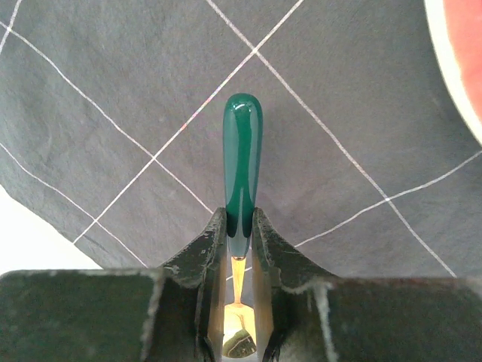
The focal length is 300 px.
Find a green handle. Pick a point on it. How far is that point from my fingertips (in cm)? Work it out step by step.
Where the fingertips would meet: pixel (239, 214), depth ~ 14.9 cm
Green handle: pixel (243, 113), depth ~ 10.8 cm
Forward = object depth - fingertip depth = 10.8 - 14.9 = -4.1 cm
Right of the fingertips ~ 0.2 cm
Down from the fingertips ~ -4.1 cm
Distance = sqrt(forward**2 + right**2 + down**2) = sqrt((-4.1)**2 + 0.2**2 + (-4.1)**2) = 5.8 cm
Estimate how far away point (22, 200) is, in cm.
23.4
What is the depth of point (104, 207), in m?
0.210
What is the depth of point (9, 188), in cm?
23.0
